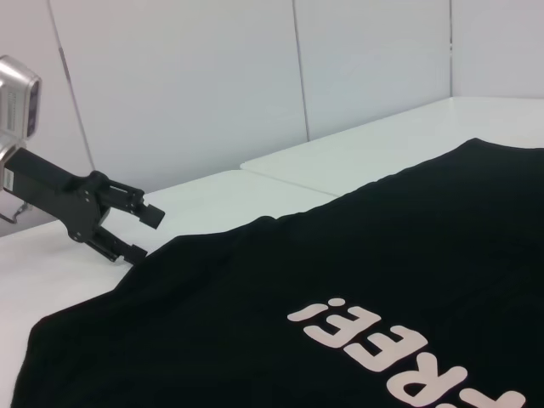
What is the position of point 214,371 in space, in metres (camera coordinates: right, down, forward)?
(-0.042, 0.112, 0.348)

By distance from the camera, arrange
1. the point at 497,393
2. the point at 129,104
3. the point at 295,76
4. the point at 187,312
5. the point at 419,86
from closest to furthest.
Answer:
1. the point at 497,393
2. the point at 187,312
3. the point at 129,104
4. the point at 295,76
5. the point at 419,86

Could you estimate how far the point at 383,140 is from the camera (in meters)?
0.910

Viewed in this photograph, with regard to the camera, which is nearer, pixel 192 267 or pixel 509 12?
pixel 192 267

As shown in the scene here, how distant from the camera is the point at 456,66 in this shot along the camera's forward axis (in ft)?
3.762

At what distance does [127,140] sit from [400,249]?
0.512 metres

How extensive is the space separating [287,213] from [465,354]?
1.075ft

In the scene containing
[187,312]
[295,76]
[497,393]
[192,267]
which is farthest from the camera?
[295,76]

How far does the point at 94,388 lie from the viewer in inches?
13.63

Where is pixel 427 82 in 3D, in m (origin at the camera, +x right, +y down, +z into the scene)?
(0.329, -0.268, 1.134)

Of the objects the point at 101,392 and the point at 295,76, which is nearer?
the point at 101,392

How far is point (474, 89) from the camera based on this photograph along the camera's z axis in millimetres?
1135

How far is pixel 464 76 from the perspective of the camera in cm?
114.2

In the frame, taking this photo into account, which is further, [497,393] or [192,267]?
[192,267]

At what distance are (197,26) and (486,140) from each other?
0.496 m

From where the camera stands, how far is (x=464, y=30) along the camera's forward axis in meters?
1.104

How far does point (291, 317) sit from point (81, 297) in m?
0.218

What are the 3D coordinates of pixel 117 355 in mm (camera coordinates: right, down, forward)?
(-116, 110, 378)

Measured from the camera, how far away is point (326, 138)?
99.7 cm

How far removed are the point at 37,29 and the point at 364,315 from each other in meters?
0.620

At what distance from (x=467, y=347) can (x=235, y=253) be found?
9.78 inches

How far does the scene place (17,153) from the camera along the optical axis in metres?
0.532

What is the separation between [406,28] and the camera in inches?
41.83
